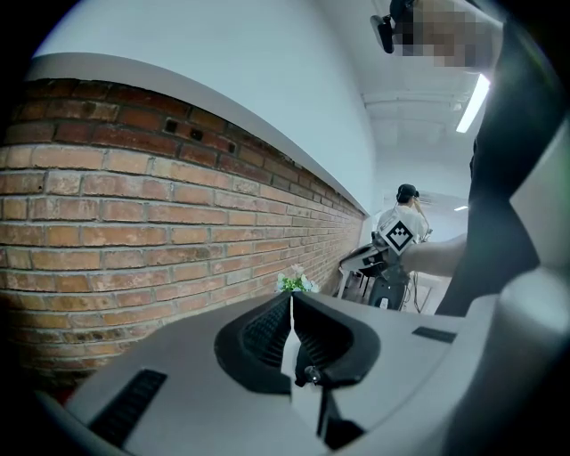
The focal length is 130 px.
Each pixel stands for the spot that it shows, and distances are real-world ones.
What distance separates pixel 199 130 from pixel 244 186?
0.23 metres

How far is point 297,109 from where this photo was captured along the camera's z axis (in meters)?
0.39

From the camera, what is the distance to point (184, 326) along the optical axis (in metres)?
0.05

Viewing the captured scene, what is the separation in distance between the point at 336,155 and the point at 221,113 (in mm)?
642

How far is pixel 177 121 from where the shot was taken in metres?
0.25

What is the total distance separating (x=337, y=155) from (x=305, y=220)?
17.70 inches

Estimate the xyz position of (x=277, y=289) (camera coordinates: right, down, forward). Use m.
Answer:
(-0.049, 0.348, 0.715)

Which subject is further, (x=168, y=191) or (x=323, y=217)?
(x=323, y=217)

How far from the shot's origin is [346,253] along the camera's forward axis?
1.91 m

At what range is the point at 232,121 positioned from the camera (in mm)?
318

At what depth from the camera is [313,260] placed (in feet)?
3.39

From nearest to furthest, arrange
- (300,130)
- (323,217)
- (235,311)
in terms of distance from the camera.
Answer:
(235,311), (300,130), (323,217)

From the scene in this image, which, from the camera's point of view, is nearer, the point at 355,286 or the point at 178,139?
the point at 178,139

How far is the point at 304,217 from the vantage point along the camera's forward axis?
804 millimetres

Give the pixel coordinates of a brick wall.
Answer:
[134,206]

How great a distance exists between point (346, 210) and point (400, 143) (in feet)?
8.74

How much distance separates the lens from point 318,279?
1189 mm

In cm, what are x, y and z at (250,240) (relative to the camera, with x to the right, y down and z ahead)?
(-14.1, 5.5, 52.5)
